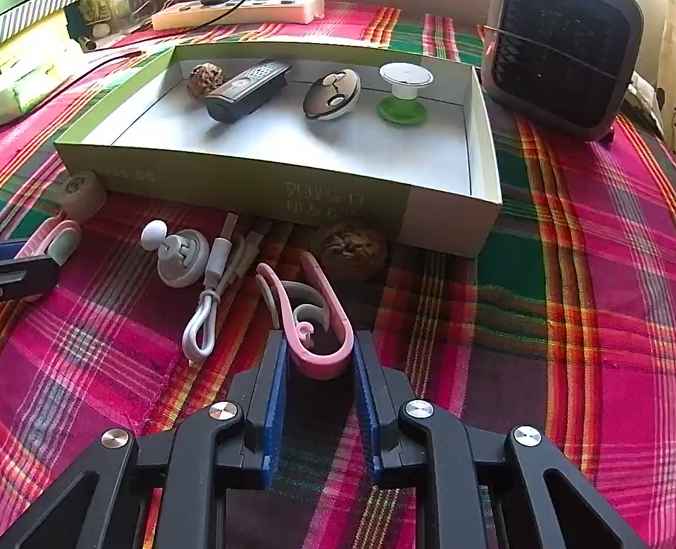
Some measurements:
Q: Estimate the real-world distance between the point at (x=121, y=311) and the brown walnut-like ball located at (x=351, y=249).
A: Just about 10.4 cm.
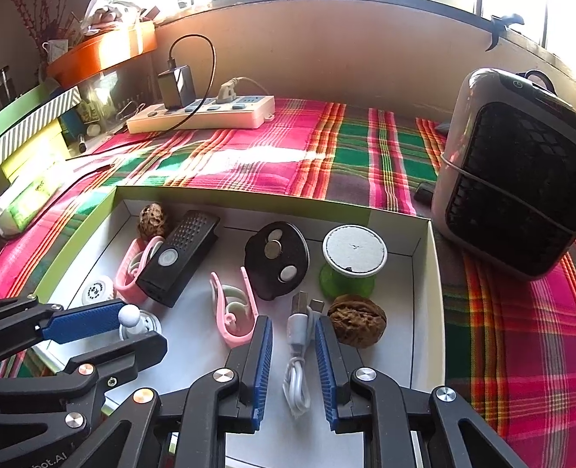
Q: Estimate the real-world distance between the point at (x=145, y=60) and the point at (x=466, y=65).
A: Just about 64.3 cm.
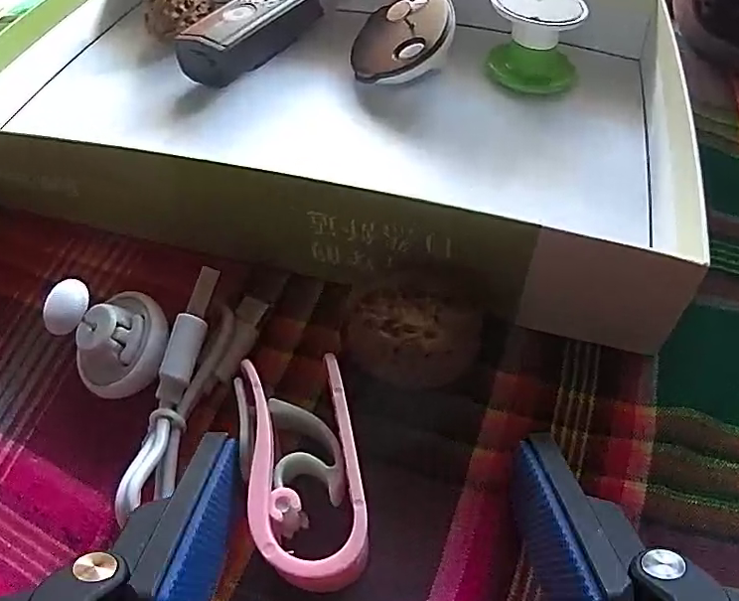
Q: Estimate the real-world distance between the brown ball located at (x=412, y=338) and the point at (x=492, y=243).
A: Just about 2.6 cm.
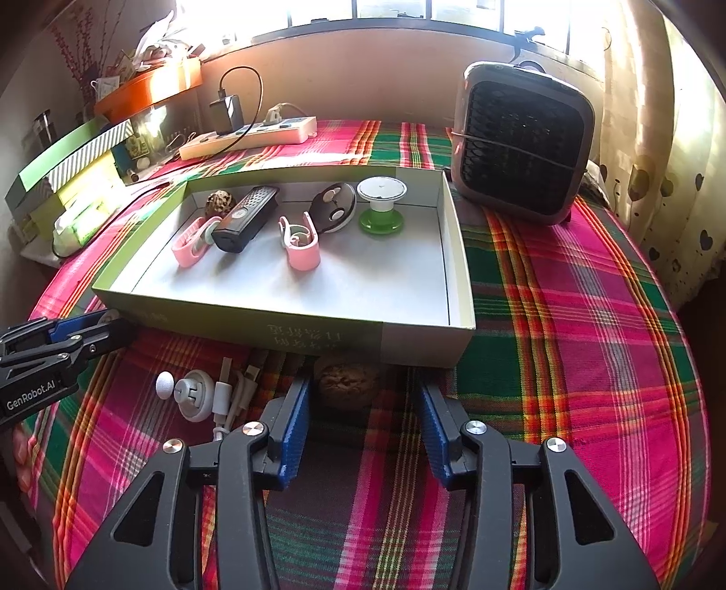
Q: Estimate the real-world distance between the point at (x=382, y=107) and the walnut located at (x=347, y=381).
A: Just about 54.5 cm.
